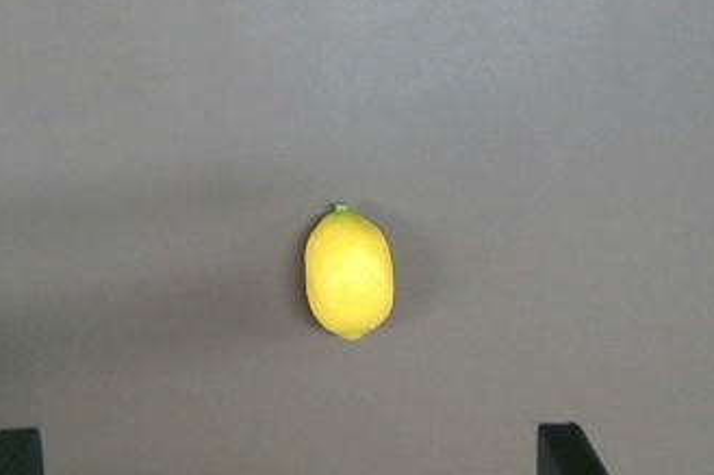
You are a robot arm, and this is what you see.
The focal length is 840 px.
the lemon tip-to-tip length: 9.1 centimetres
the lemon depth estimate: 55.1 centimetres
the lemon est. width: 5.7 centimetres
